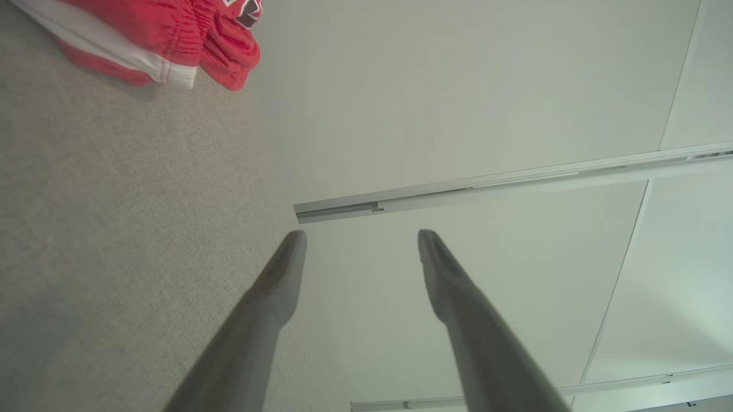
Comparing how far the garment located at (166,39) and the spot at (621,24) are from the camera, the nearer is the garment located at (166,39).
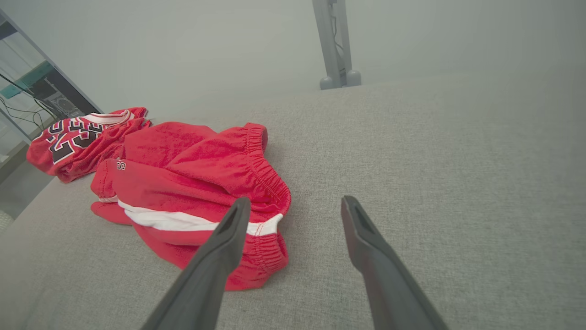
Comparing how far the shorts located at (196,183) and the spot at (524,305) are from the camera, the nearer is the spot at (524,305).
